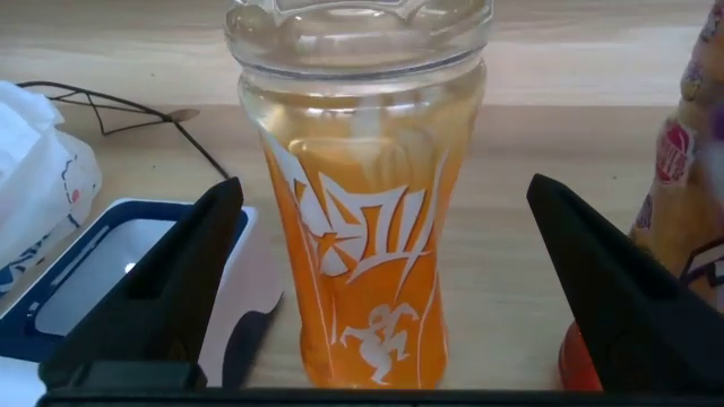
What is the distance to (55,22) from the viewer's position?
512 mm

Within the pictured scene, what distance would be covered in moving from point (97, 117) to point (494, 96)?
0.550 m

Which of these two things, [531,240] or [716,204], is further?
[531,240]

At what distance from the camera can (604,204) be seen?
0.303 metres

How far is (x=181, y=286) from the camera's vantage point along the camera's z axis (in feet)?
0.258

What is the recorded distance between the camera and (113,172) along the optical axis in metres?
0.404

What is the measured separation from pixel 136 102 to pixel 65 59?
0.367ft

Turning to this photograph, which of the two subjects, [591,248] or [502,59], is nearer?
[591,248]

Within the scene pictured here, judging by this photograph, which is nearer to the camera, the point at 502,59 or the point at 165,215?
the point at 165,215

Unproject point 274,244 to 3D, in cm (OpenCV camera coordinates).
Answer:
(-6.8, 3.3, 28.9)

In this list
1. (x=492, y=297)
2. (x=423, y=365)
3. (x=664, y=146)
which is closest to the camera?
(x=664, y=146)

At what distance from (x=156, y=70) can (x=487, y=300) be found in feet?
1.794

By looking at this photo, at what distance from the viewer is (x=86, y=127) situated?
505 mm

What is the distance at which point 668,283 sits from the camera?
7.6cm

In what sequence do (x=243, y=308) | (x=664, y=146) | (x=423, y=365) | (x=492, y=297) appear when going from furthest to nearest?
(x=492, y=297) → (x=243, y=308) → (x=423, y=365) → (x=664, y=146)

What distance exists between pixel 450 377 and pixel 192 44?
0.518 m

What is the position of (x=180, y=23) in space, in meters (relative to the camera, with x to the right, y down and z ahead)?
(-0.241, -0.241, 0.487)

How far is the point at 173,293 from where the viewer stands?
76mm

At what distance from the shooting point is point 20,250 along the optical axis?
0.257m

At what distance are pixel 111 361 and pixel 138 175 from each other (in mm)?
393

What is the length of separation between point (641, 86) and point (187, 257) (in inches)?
20.71

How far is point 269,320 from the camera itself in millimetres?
221

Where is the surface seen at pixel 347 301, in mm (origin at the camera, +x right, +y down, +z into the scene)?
(-4, 32, 121)
